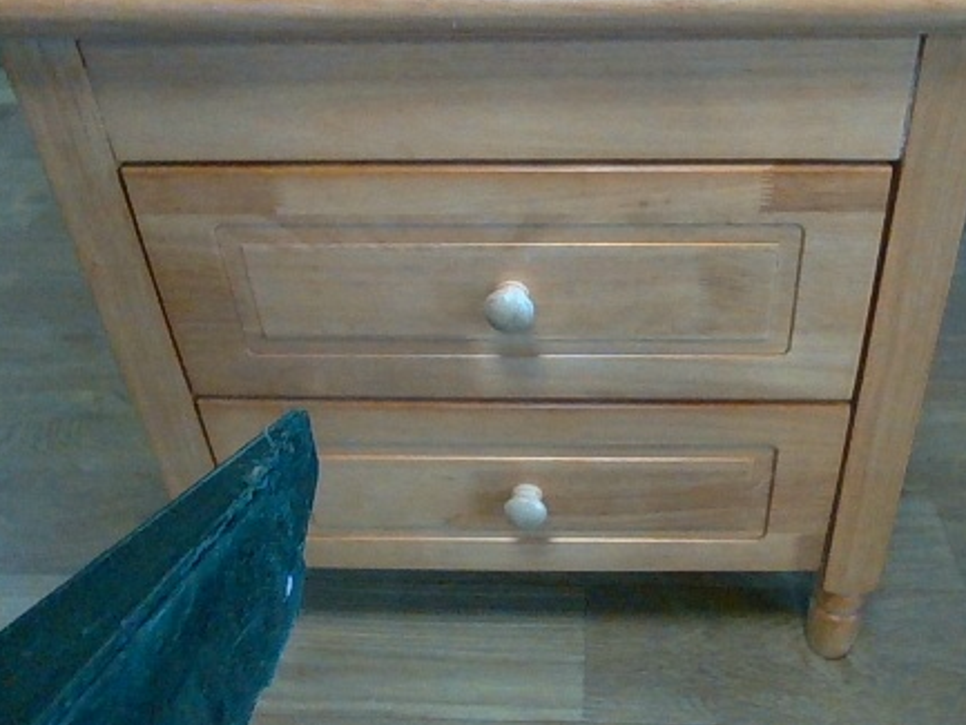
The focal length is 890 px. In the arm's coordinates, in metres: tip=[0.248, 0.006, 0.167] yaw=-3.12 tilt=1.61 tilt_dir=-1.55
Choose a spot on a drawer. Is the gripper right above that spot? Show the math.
Drawer: pixel (514, 277)
Going straight down, the gripper lands: below the image
Error right in the image ≈ -0.053 m
Error up in the image ≈ 0.310 m
Image right, in the arm's axes = (cos(yaw), sin(yaw)) = (cos(-3.12), sin(-3.12)) = (-1.000, -0.022)
Image up, in the arm's axes = (-sin(yaw), cos(yaw)) = (0.022, -1.000)
Move = error right * image right + error up * image up = -0.053 * (-1.000, -0.022) + 0.310 * (0.022, -1.000) = (0.060, -0.309) m
Target = tip + move = (0.248, 0.006) + (0.060, -0.309) = (0.308, -0.303) m
Length of the move = sqrt(0.060^2 + (-0.309)^2) = 0.315 m
Lined up (within 0.02 m)? 0.315 >= 0.02, so no
